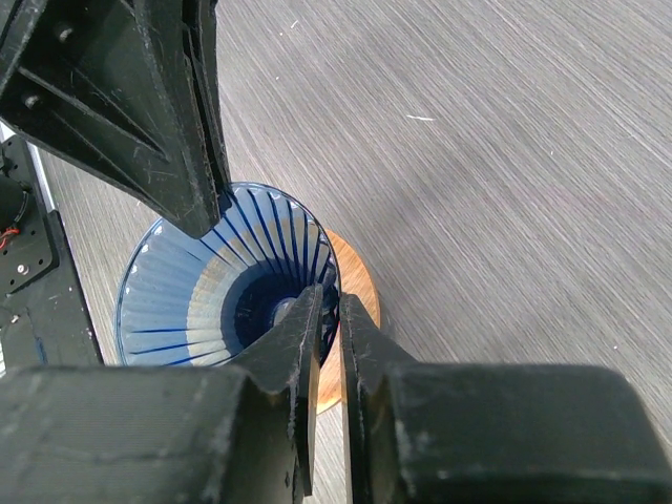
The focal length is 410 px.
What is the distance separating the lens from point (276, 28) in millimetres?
440

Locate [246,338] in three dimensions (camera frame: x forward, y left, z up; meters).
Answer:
(0.207, 0.046, -0.044)

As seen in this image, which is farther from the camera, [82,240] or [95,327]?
[82,240]

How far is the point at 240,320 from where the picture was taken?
206mm

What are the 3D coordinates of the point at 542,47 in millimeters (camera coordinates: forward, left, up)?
(352, -177, 176)

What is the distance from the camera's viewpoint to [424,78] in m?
0.375

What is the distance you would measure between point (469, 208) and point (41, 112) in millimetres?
285

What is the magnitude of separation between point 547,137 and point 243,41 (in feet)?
1.077

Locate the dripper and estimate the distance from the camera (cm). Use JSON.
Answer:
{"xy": [210, 294], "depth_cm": 19.4}

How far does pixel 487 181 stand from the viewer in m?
0.334

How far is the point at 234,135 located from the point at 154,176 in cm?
28.2

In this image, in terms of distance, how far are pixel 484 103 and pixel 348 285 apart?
0.245 meters

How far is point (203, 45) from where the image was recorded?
0.137 metres

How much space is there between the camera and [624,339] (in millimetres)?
279

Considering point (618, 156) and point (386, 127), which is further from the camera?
point (386, 127)

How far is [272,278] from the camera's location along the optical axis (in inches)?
7.87

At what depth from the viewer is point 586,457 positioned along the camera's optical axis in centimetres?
3.0

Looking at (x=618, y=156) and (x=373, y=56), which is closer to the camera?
(x=618, y=156)
